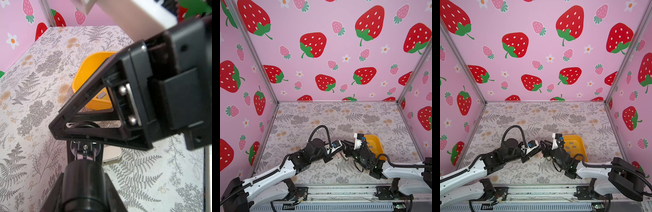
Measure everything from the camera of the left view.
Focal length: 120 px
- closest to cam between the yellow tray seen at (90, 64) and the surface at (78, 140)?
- The surface at (78, 140), by the look of it.
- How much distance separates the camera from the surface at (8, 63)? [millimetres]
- Close to 506 mm.
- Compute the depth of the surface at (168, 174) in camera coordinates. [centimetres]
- The depth is 24.3 cm.
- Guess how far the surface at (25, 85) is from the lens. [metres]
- The depth is 0.412 m.
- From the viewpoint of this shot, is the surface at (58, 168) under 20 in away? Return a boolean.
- True
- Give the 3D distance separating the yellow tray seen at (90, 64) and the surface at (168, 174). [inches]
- Estimated: 12.4 in.
